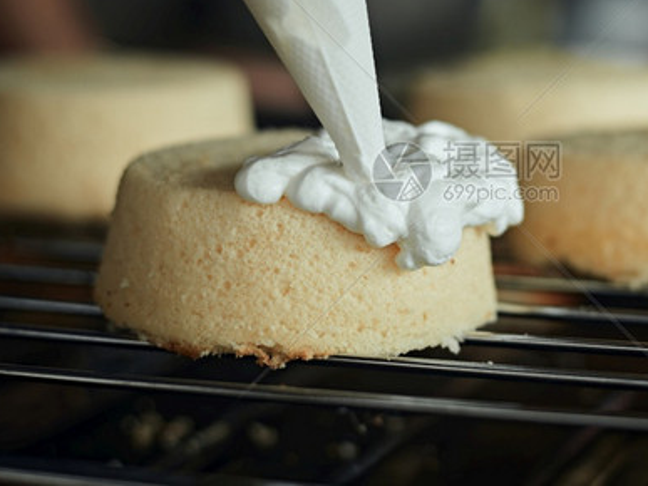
### The cream swirl at (396, 188), length end to end? Use meters. Just the number.
0.055

### What does the round sponge cake at (270, 268) measure lengthwise? Use meters. Just the number.
0.078

### What distance is there between the round sponge cake at (270, 268) and the cream swirl at (396, 188)? Use meters. Just the number.
0.032

